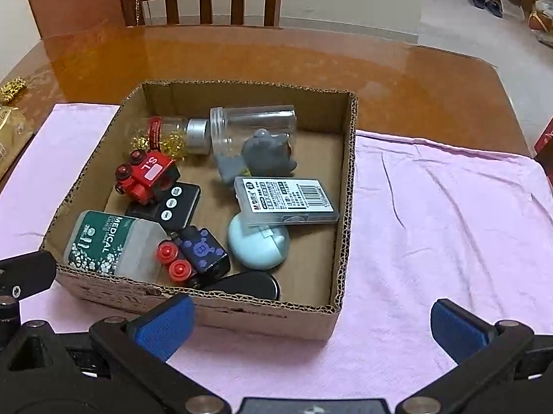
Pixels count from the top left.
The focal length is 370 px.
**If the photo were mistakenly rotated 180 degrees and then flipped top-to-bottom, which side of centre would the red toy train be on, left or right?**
Right.

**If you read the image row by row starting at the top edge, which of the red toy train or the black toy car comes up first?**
The red toy train.

